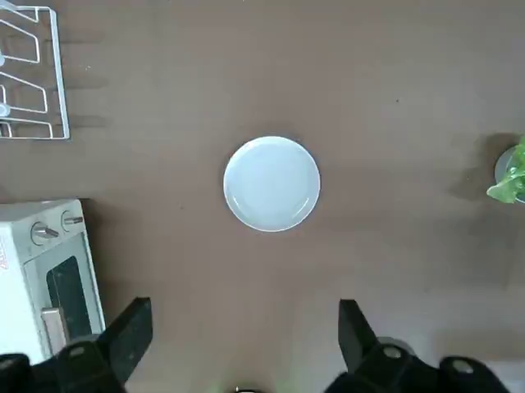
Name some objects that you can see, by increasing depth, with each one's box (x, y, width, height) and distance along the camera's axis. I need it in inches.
1. white toaster oven: [0, 200, 105, 164], 19.7 in
2. white wire dish rack: [0, 0, 70, 140], 23.3 in
3. white plate: [223, 136, 98, 96], 24.3 in

